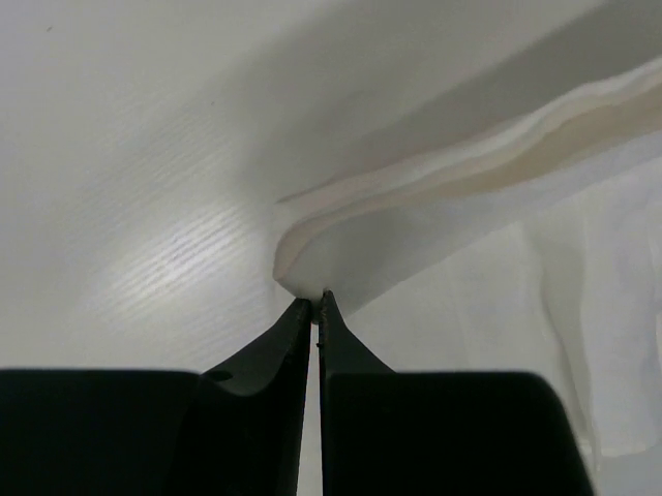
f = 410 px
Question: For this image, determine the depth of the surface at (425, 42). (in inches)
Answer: 8.8

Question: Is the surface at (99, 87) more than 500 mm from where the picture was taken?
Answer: No.

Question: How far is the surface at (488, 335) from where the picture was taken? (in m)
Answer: 0.262

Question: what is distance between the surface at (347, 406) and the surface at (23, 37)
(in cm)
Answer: 25.8

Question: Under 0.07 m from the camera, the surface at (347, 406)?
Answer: Yes.

